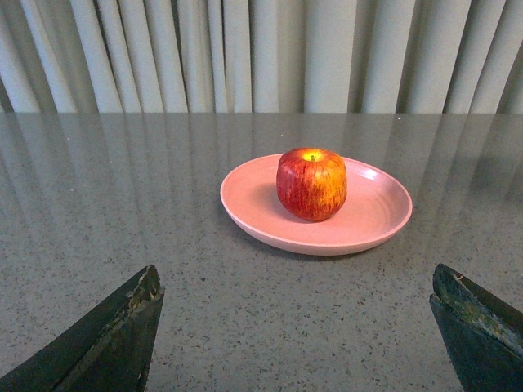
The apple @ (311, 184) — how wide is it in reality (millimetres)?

Roughly 68 millimetres.

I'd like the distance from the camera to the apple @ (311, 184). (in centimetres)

Roughly 29.8 centimetres.

